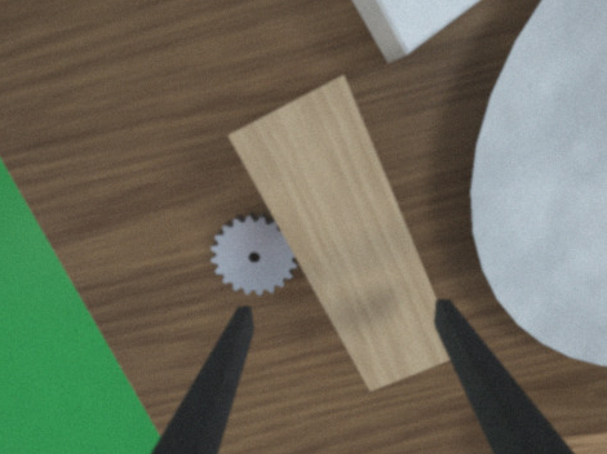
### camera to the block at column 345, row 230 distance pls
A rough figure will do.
About 5 inches.

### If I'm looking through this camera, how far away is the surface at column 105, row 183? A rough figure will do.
About 7 inches.

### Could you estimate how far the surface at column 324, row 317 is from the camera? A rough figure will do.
About 7 inches.

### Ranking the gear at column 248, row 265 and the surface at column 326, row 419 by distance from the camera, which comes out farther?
The surface at column 326, row 419.

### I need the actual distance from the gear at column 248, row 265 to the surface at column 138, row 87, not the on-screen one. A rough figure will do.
About 3 inches.

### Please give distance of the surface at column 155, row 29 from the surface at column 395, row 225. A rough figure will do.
About 5 inches.

